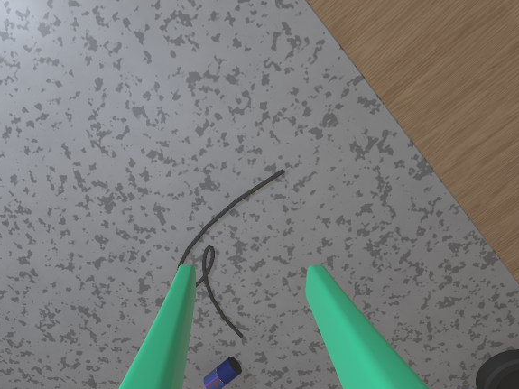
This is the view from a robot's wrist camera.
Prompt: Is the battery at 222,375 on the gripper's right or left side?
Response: left

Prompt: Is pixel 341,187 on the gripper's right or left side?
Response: right

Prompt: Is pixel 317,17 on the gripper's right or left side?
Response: right

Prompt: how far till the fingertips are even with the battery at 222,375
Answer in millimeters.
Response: 265

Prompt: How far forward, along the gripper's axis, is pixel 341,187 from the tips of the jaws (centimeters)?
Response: 28.6

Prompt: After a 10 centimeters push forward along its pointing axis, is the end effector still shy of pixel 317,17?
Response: Yep

